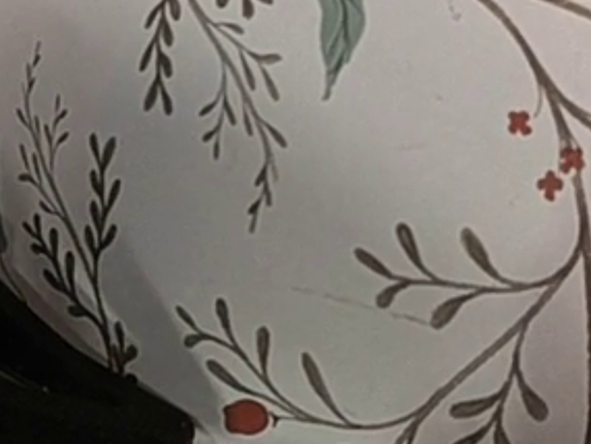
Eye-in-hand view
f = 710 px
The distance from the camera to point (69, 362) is 0.138m.
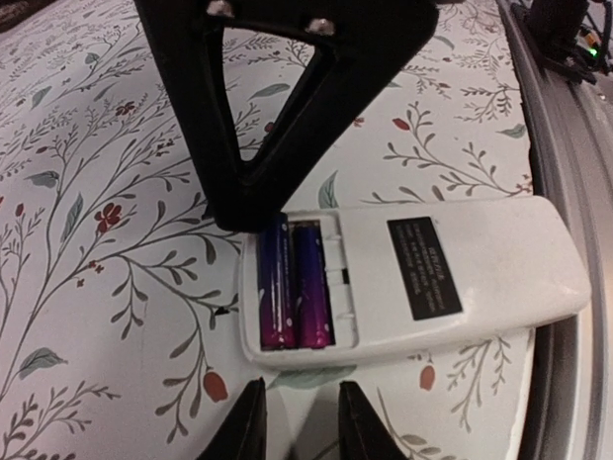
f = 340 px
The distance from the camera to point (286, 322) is 0.097m.
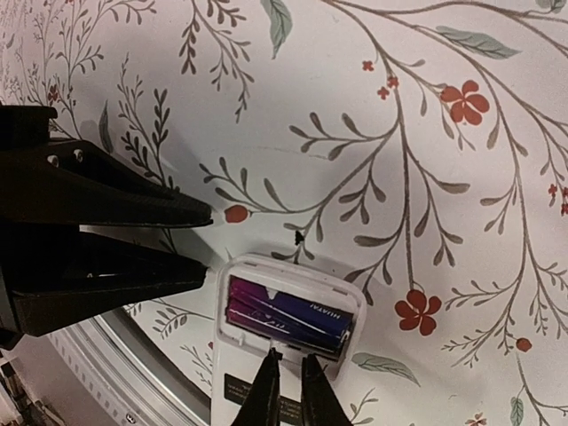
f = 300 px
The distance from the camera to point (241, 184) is 0.114m.
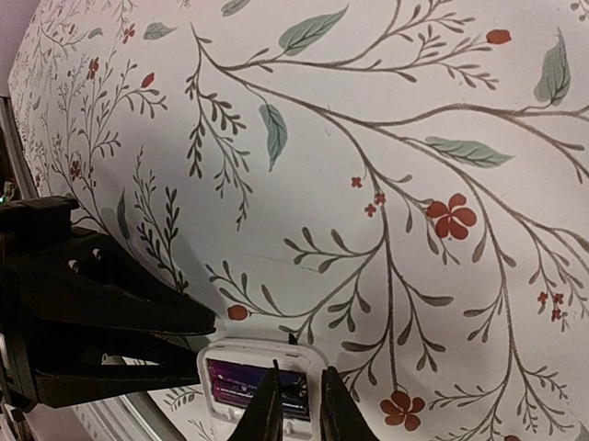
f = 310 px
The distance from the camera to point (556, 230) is 0.076m.
